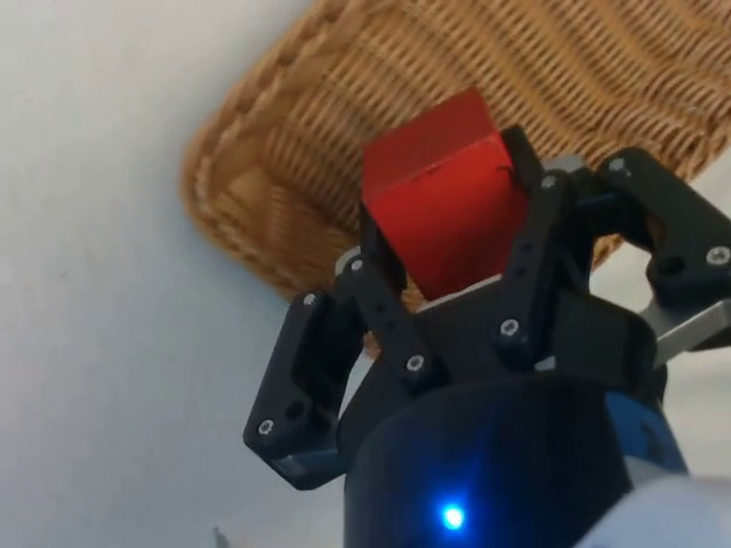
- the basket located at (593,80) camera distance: 0.36 metres
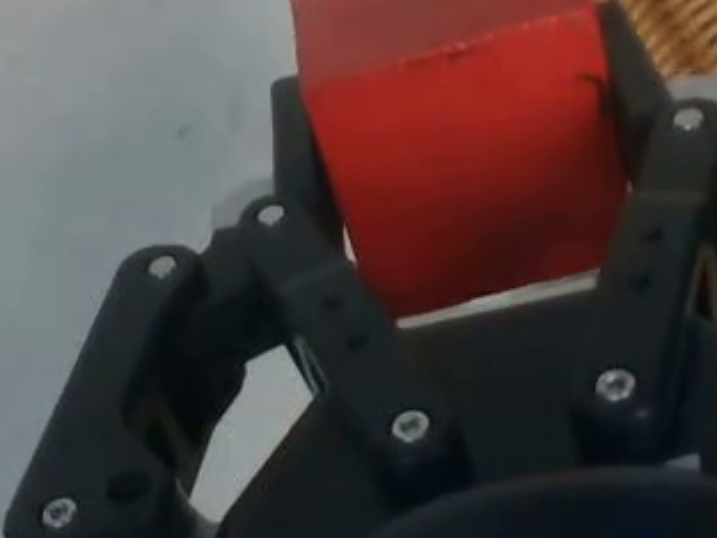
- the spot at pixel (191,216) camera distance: 0.42 metres
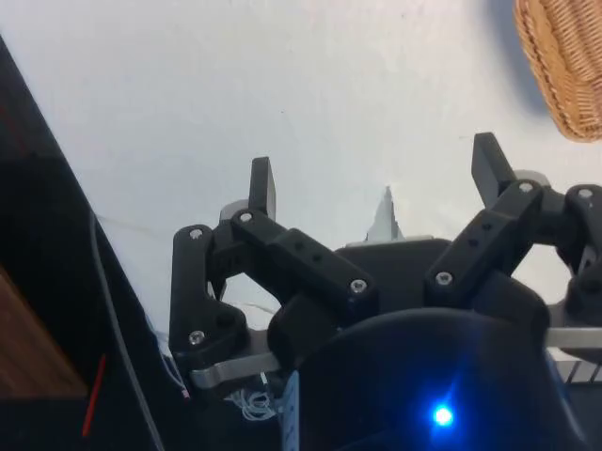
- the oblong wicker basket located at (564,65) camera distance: 0.53 metres
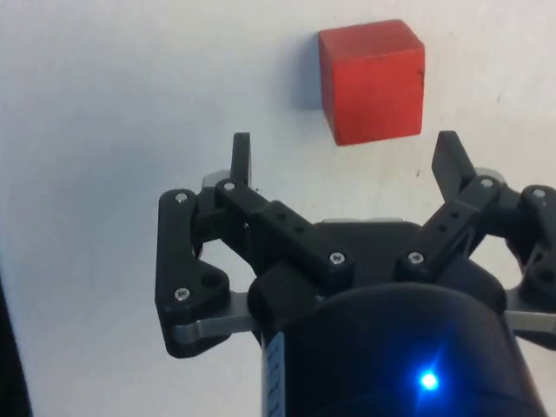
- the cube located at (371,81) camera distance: 0.27 metres
